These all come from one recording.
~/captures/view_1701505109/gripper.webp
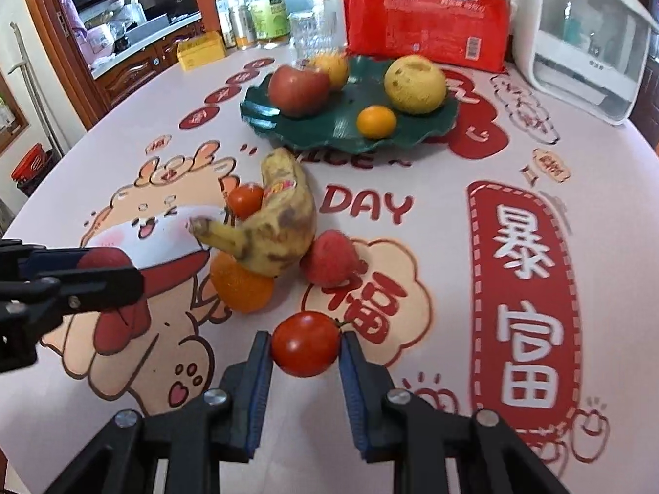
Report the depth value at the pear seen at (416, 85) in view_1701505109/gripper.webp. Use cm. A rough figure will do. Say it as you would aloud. Twenty-four centimetres.
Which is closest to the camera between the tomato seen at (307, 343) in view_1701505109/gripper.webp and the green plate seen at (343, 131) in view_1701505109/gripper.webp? The tomato.
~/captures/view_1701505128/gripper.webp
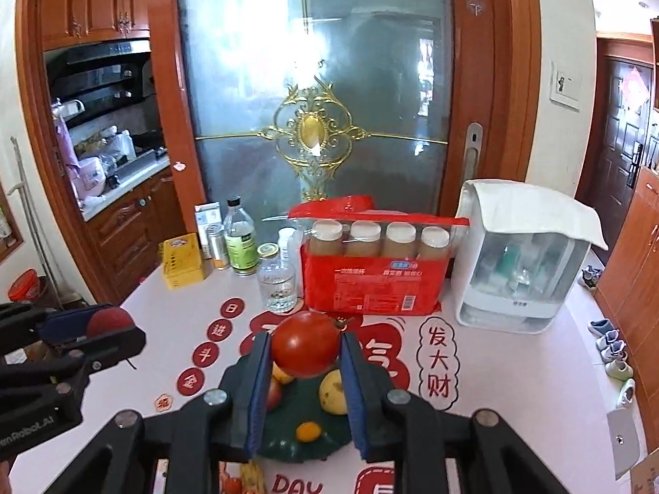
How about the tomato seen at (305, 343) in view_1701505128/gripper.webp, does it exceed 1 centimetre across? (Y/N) Y.
